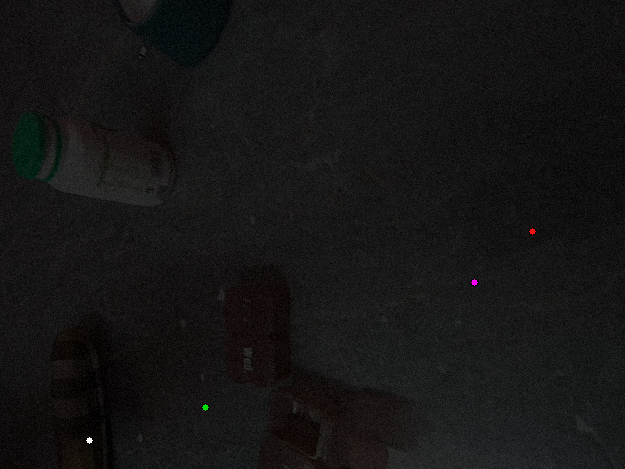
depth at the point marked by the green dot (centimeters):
29.5
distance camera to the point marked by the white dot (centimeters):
33.3
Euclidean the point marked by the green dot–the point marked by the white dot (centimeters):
13.5
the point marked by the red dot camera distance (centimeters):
19.6
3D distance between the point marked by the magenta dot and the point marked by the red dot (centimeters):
3.3
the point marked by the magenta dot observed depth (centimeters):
20.7
